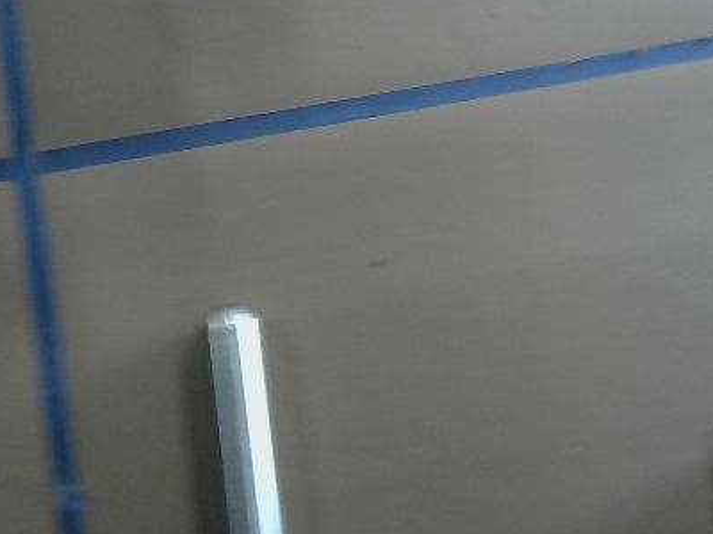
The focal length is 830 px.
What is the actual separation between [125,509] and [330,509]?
81 mm

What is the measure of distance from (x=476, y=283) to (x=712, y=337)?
0.104 meters

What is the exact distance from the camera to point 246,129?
1.156ft

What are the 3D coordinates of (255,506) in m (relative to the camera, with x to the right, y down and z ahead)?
(-0.038, 0.091, 0.328)

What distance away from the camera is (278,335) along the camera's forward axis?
348 millimetres

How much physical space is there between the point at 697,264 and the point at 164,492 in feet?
0.787

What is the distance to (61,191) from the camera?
0.352 m

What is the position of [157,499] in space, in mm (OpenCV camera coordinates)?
(-78, 92, 345)

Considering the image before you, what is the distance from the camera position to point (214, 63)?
354 mm

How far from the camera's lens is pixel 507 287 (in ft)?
1.140

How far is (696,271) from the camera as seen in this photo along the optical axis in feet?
1.138

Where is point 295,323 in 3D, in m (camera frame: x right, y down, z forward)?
(-0.025, 0.023, 0.348)

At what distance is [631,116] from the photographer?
0.350m

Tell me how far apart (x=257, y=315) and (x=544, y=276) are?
120 mm

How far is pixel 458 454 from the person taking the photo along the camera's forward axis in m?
0.344

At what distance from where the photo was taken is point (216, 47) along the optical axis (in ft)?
1.161

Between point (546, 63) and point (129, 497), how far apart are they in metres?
0.249

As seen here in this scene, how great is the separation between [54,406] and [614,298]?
9.17 inches
